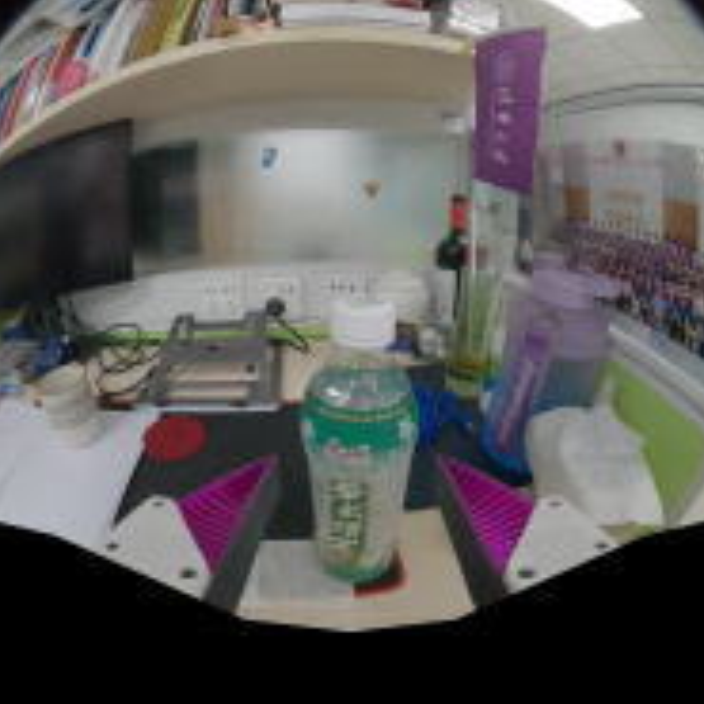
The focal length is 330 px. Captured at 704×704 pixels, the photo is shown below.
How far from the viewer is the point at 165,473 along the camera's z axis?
0.308 m

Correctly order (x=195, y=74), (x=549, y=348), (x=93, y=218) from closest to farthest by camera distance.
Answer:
(x=549, y=348)
(x=195, y=74)
(x=93, y=218)

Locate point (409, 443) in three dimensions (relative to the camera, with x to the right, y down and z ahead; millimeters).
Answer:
(29, 46, 163)

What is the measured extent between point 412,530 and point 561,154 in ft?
1.402

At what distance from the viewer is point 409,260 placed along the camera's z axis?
24.72 inches

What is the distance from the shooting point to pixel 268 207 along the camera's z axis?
0.557 meters

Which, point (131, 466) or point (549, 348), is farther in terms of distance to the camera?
point (131, 466)

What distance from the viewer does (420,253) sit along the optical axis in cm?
62.4

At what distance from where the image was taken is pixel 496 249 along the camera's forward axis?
0.396 meters

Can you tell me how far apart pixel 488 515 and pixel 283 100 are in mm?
637

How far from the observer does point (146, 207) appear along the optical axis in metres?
0.519

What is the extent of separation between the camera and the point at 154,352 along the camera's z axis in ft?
1.905

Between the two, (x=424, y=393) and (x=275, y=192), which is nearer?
(x=424, y=393)

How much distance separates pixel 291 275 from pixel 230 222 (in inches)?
6.23

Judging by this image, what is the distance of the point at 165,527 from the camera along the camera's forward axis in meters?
0.081

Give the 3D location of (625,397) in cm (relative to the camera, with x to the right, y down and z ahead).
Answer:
(26.4, 5.0, 23.5)

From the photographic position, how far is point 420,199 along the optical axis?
577mm

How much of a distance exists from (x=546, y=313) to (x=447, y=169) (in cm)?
44.1

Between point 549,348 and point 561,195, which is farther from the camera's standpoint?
point 561,195

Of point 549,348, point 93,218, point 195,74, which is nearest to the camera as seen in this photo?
point 549,348

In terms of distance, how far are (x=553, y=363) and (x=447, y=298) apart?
33.8 centimetres

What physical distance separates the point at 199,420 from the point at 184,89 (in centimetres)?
49.0

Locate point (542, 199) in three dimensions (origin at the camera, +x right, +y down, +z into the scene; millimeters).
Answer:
(244, -190, 341)
